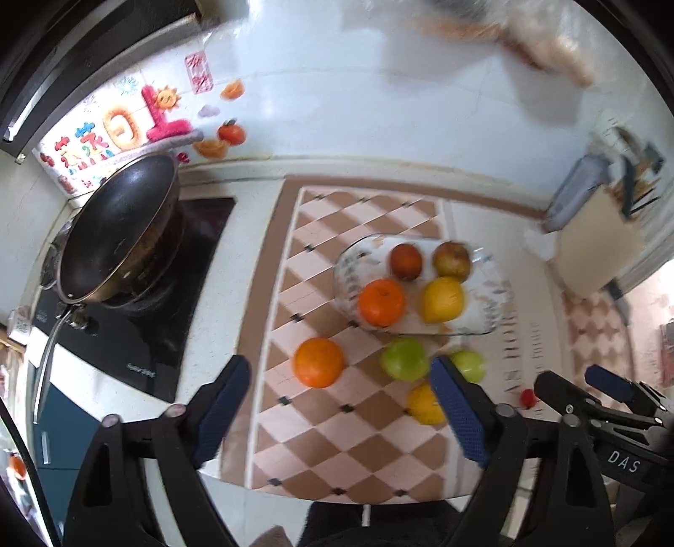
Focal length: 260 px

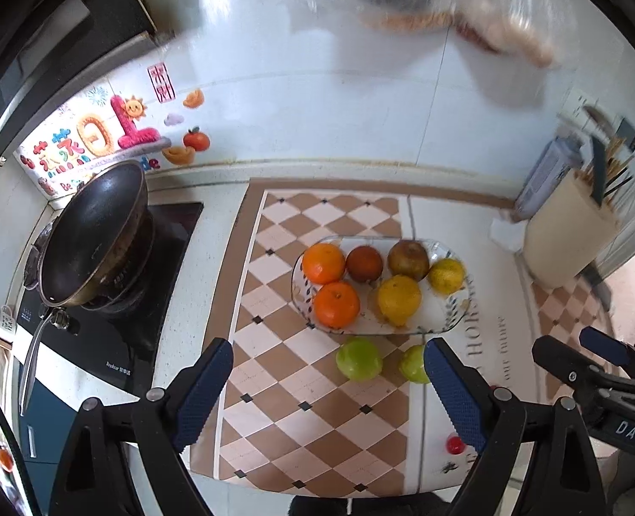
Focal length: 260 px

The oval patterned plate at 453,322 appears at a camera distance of 13in.
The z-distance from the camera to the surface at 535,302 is 14in.
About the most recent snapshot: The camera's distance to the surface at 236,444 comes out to 11in.
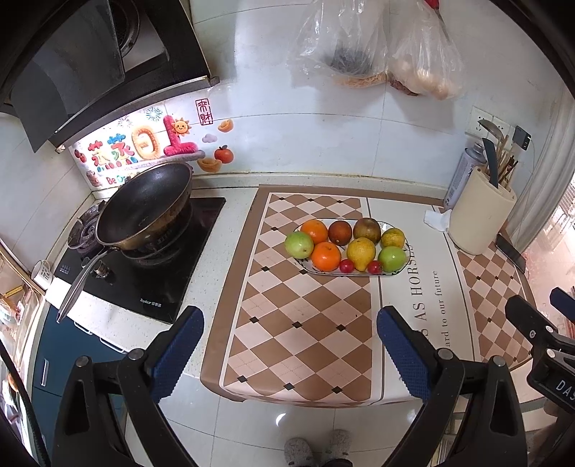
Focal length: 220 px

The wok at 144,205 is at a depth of 21in.
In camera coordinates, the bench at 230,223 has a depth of 23in.
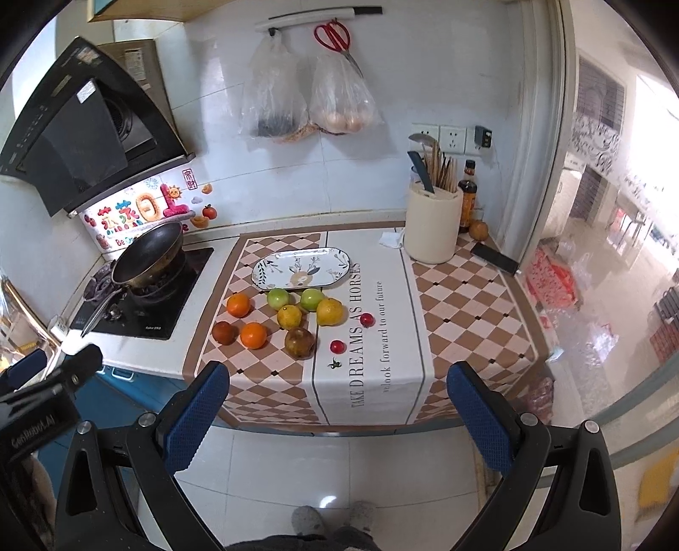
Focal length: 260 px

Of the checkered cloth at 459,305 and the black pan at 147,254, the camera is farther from the black pan.
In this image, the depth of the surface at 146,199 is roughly 31in.
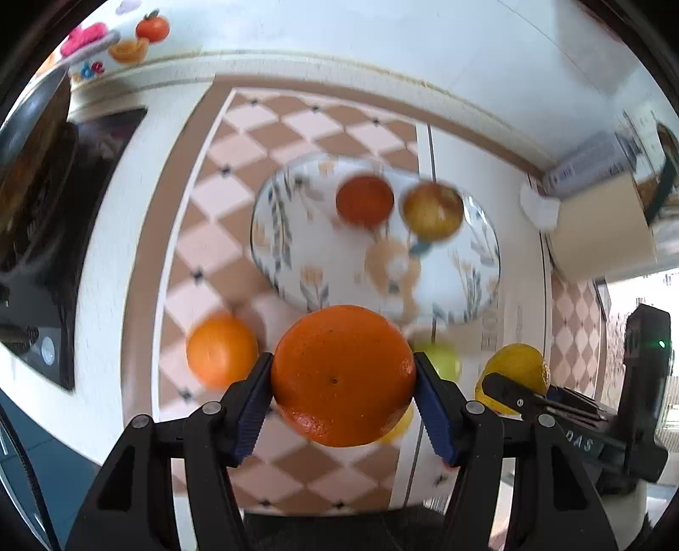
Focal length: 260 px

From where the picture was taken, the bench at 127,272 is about 8in away.
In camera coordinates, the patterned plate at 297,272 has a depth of 9in.
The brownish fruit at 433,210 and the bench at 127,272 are 13in apart.
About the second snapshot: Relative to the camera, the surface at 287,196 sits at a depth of 20in.
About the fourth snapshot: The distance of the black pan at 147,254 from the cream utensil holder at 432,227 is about 37in.
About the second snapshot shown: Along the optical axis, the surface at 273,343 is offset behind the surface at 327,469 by 4in.
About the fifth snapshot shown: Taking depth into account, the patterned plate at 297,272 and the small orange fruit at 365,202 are 3in apart.
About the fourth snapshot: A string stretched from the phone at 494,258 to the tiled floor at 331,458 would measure 41in.
